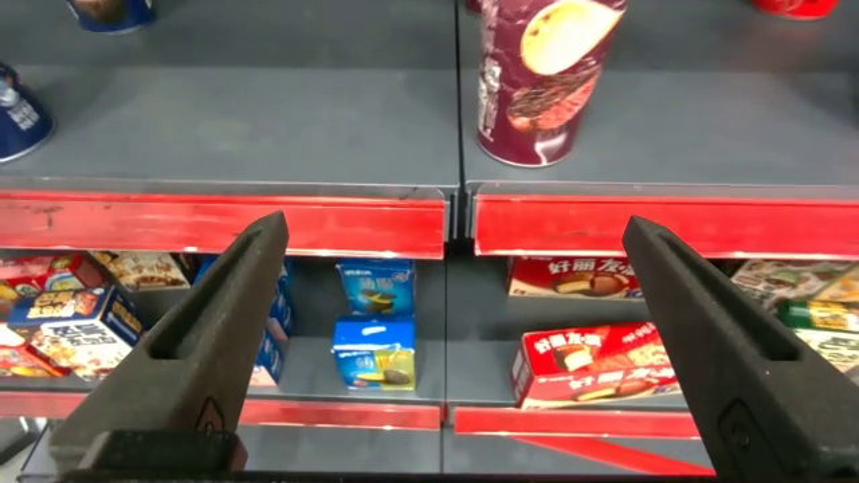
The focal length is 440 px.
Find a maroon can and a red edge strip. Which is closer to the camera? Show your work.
Maroon can: at (546, 35), depth ~ 21.5 cm
Red edge strip: at (529, 223), depth ~ 27.0 cm
Compare the depths: 21.5 < 27.0
Answer: maroon can
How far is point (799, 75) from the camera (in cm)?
33.3
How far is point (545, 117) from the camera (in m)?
0.250
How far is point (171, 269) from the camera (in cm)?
65.4
